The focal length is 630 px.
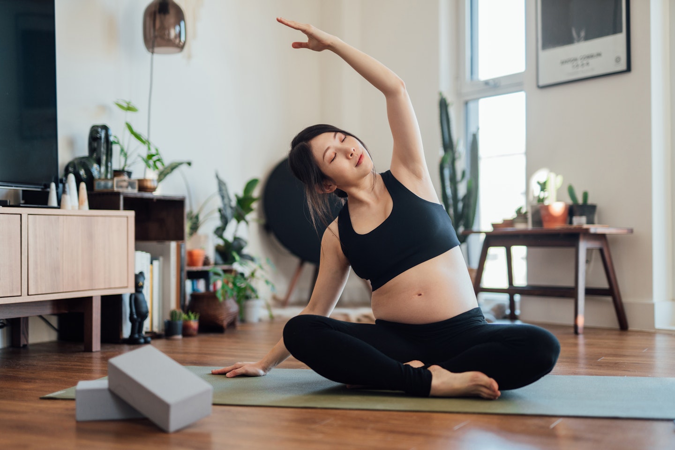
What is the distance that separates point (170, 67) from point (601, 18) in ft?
7.75

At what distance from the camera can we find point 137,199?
3170mm

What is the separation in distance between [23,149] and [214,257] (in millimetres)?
1270

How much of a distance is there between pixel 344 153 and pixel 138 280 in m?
1.56

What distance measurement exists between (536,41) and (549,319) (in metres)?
1.55

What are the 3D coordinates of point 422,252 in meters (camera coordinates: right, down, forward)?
(0.21, 0.07, 1.54)

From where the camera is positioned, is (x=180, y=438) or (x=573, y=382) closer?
(x=180, y=438)

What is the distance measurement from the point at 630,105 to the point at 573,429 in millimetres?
2398

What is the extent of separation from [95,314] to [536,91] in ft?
8.46

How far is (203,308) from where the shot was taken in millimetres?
3137

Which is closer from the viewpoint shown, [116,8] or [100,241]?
[100,241]

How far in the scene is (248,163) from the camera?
4164 millimetres

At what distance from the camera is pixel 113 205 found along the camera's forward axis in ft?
9.01

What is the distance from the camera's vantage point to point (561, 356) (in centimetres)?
221

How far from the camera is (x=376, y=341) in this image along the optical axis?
157cm

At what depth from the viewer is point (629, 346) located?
247cm

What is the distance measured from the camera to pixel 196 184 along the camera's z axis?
3.76 meters

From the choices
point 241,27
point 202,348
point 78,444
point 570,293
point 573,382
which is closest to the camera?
point 78,444

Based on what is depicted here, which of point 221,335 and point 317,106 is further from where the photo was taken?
point 317,106

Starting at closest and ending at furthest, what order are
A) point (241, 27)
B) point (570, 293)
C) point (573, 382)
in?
point (573, 382) < point (570, 293) < point (241, 27)

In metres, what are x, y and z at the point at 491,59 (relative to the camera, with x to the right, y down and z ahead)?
(1.03, -1.11, 4.20)

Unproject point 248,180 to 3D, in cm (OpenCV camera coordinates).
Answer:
(-58, -29, 412)

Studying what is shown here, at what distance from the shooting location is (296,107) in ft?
15.1
